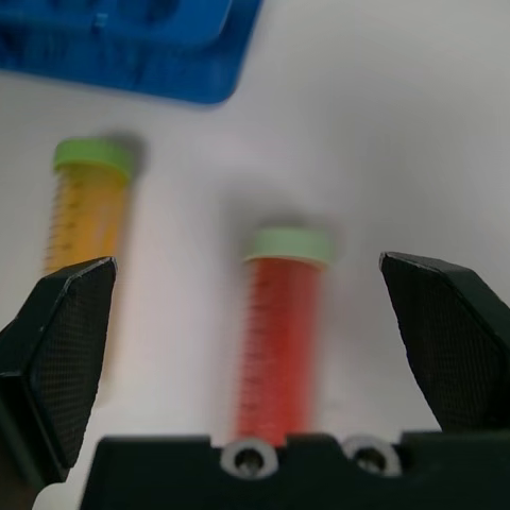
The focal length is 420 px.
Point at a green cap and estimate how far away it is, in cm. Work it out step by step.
Location: (73, 151)
Edges: (55, 150), (132, 162)
Size in pixels = sqrt((132 - 55)^2 + (162 - 150)^2) = 78 px
Real size: about 3.2 cm
Distance from the camera = focal length * real size / size in pixels = 420 * 3.2 / 78 = 17.2 cm
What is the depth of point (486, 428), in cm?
6.6
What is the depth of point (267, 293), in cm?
16.1
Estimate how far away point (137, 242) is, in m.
0.19
